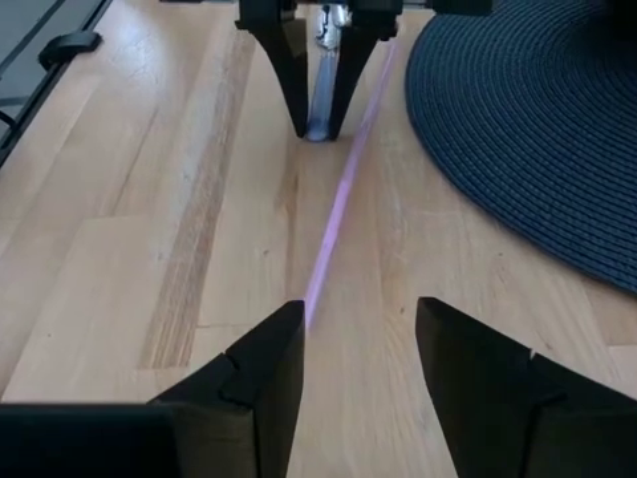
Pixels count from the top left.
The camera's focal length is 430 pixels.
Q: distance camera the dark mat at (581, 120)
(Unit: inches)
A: about 10.3 in
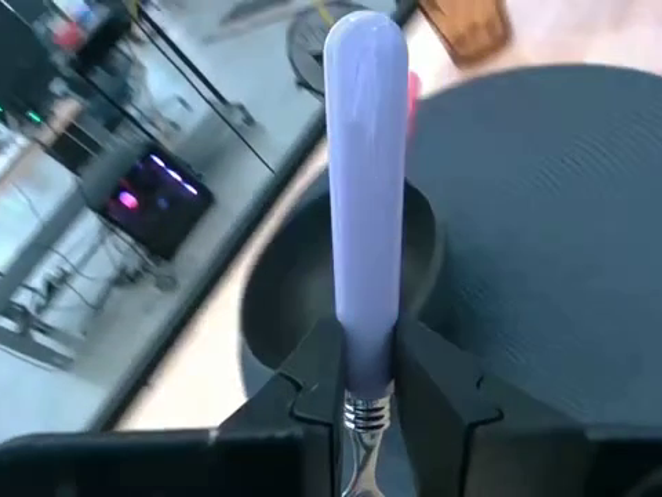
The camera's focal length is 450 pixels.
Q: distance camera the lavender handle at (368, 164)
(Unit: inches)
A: about 3.3 in
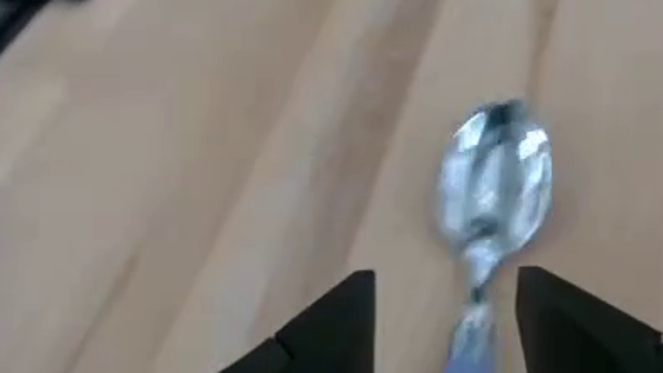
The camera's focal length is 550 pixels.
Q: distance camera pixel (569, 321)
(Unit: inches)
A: about 3.0 in
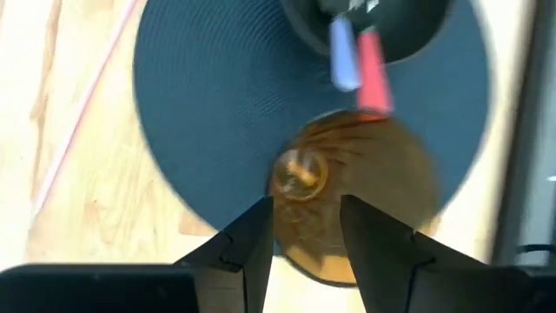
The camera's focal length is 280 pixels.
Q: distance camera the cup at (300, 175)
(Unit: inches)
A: about 11.1 in
